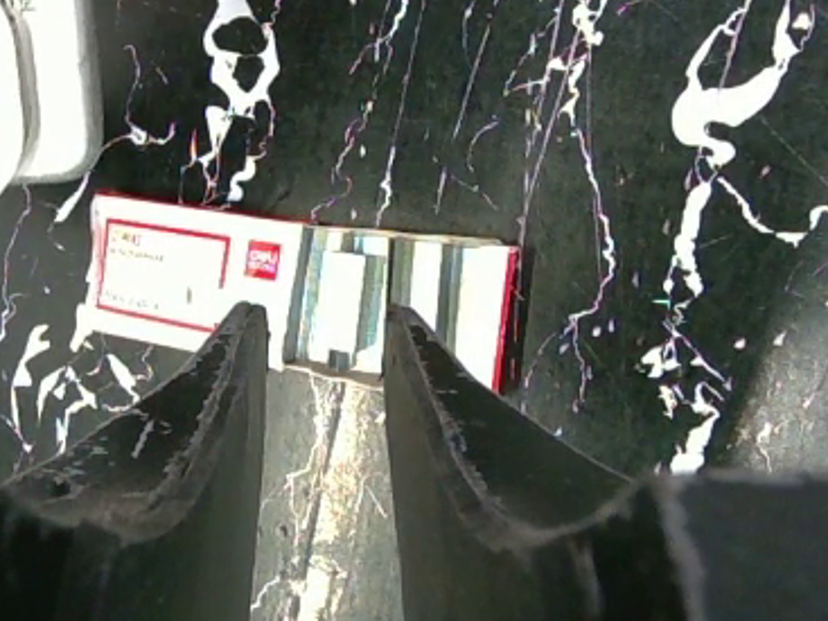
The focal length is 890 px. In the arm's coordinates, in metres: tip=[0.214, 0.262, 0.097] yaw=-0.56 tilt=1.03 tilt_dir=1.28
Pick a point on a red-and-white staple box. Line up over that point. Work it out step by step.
Red-and-white staple box: pixel (310, 299)
Spot straight below the gripper: (327, 334)
Error right in the picture ≈ -0.040 m
Error up in the picture ≈ 0.008 m
Picture right, in the arm's axes = (cos(yaw), sin(yaw)) = (cos(-0.56), sin(-0.56)) = (0.847, -0.531)
Picture up, in the arm's axes = (-sin(yaw), cos(yaw)) = (0.531, 0.847)
Move = error right · picture right + error up · picture up = -0.040 · (0.847, -0.531) + 0.008 · (0.531, 0.847) = (-0.030, 0.028) m
Target = tip + move = (0.214, 0.262) + (-0.030, 0.028) = (0.184, 0.290) m
Length of the move = √((-0.030)² + 0.028²) = 0.041 m
Lined up before the move (within 0.02 m)? 0.041 ≥ 0.02, so no
